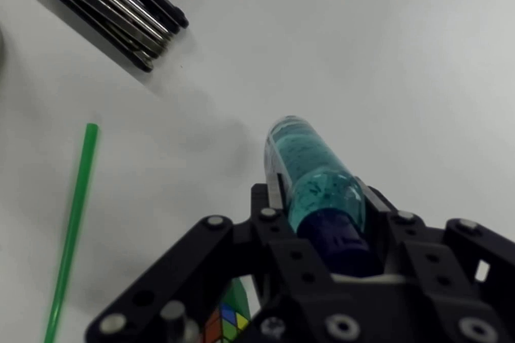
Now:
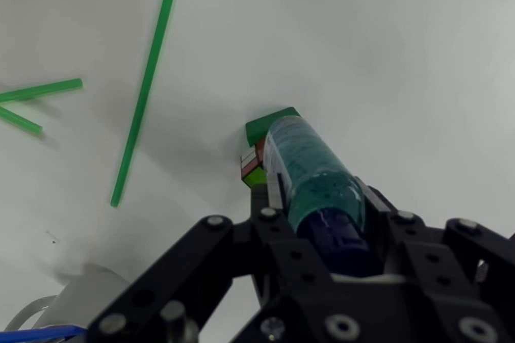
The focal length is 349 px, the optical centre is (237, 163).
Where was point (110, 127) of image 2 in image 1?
[32, 287]
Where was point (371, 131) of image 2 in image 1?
hidden
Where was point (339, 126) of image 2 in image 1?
hidden
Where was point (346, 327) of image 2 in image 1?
on the gripper
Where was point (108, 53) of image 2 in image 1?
[20, 223]
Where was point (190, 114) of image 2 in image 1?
[120, 271]
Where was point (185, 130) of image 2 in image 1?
[116, 285]
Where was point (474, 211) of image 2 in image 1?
hidden
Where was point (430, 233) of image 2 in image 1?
on the gripper
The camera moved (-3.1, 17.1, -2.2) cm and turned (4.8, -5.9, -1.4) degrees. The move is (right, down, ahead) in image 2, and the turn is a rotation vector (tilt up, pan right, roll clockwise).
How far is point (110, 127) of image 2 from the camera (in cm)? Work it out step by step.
Same point in image 1: (32, 287)
Lens distortion: small
Without the rotation = (32, 287) rotated by (-4.8, 5.9, 1.4) degrees = (69, 309)
Shift in y = 309 - 127 = 182 px
Pixels from centre = 309 - 163 = 146 px
Depth = (focal length * move down - pixels from centre * move ahead) / shift = (349 * 17.1 - 146 * (-2.2)) / 182 = (5967.9 - (-321.2)) / 182 = 6289.1 / 182 = 34.6 cm
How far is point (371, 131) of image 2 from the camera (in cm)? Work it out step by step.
Same point in image 1: hidden, so can't triangulate
Depth ~ 34.7 cm
